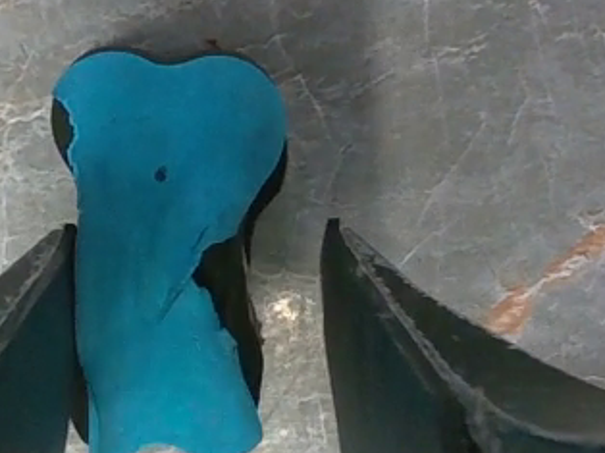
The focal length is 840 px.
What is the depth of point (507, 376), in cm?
8.4
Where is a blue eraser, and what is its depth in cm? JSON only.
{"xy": [160, 268], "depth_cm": 13.2}
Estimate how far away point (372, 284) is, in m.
0.113
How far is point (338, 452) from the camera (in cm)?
17.4
